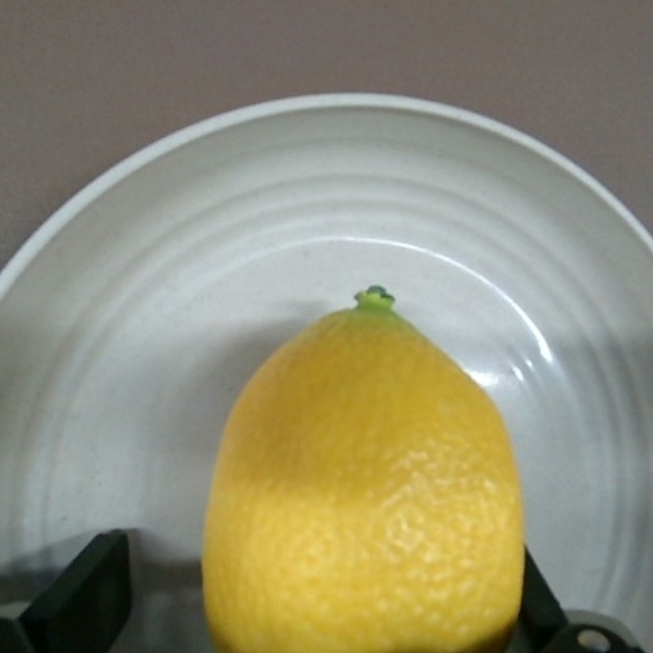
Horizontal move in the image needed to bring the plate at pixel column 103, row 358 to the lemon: right.
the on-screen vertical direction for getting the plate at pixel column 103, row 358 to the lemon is down
